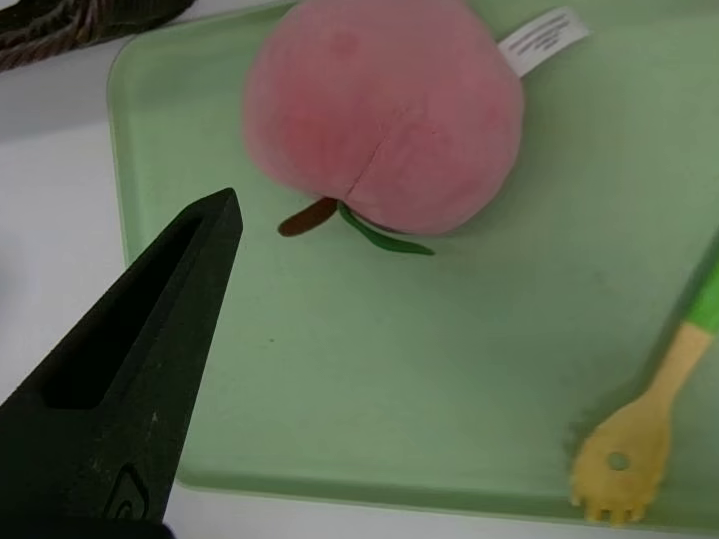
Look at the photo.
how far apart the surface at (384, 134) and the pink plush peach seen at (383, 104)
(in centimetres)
1.1 cm
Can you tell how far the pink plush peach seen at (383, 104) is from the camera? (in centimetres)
24.1 cm
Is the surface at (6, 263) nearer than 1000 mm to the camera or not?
yes
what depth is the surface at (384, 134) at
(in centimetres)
24.4 cm
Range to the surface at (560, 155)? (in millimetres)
294 mm
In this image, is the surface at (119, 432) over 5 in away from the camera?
no
